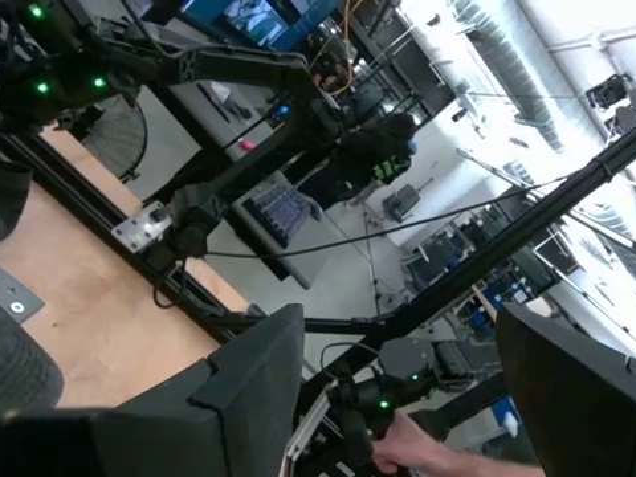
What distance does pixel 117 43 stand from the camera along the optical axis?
509 mm

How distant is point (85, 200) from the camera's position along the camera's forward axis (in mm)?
722

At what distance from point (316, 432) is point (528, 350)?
836 millimetres

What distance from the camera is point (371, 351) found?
0.761 meters

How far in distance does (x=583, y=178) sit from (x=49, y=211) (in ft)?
2.674

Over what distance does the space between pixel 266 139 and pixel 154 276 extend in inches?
11.50

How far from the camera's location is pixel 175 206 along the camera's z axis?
0.735 m

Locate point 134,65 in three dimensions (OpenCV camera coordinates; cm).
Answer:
(-20.8, -19.7, 51.0)

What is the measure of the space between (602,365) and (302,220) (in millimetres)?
1288

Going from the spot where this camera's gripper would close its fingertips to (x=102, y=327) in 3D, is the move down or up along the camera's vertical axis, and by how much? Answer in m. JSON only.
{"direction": "down", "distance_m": 0.099}

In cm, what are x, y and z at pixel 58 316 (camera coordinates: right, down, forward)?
(-31.6, 9.5, 55.4)

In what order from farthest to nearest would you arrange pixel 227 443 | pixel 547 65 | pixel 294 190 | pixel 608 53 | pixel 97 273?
pixel 547 65
pixel 608 53
pixel 294 190
pixel 97 273
pixel 227 443

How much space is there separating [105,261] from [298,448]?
43.0 centimetres

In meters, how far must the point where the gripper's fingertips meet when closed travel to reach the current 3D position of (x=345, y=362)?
0.702

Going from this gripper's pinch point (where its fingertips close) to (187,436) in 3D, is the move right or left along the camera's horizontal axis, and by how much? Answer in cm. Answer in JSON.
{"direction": "left", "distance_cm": 3.6}

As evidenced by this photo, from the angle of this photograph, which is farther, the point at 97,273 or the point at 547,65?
the point at 547,65

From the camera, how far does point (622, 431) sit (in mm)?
58

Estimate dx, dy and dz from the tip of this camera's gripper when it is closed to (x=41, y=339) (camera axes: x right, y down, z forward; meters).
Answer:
(-0.333, 0.095, 0.407)

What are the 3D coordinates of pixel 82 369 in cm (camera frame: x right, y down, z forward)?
(-27.7, 15.5, 53.1)

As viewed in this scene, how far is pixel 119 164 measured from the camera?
79.16 inches

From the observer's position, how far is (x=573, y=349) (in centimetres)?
7.3

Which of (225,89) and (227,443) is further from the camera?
(225,89)

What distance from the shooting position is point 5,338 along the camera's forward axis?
28.8cm

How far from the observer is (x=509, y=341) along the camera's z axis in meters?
0.094

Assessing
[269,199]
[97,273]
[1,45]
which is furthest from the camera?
[269,199]

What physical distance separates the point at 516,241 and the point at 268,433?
692 mm
